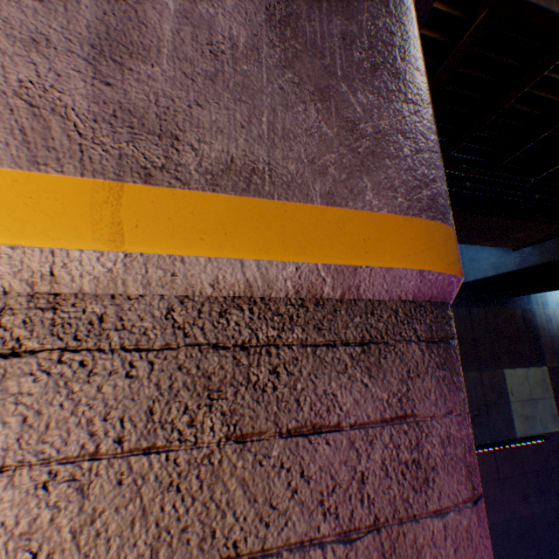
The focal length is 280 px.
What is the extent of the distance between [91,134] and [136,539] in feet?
5.32

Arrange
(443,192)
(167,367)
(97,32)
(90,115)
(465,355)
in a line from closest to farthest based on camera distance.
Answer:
(167,367) → (90,115) → (97,32) → (443,192) → (465,355)

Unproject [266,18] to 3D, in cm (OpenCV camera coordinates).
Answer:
(-8, -156, 167)

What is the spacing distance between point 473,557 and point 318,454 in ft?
3.13

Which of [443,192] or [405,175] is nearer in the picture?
[405,175]

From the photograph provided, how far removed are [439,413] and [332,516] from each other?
2.41ft

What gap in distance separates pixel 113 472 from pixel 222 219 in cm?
108

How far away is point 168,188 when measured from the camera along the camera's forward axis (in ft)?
4.17

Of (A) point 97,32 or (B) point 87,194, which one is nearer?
(B) point 87,194

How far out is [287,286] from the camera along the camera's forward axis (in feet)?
4.47

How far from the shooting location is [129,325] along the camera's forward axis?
115 centimetres

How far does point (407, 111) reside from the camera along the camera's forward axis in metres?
1.84

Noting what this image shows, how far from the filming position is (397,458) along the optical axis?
1336 millimetres

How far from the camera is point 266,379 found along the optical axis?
49.4 inches

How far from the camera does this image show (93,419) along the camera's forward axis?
41.3 inches

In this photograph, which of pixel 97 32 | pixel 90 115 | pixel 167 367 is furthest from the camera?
pixel 97 32

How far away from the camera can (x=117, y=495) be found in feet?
3.34

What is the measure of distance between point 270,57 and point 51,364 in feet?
6.16

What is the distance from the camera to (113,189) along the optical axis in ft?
3.95

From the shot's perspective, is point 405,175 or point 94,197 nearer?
point 94,197

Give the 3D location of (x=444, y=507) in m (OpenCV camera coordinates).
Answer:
(0.79, 1.10, 1.35)

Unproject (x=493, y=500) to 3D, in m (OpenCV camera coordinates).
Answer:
(9.09, 9.43, 11.90)

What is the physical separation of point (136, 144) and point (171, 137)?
6.3 inches
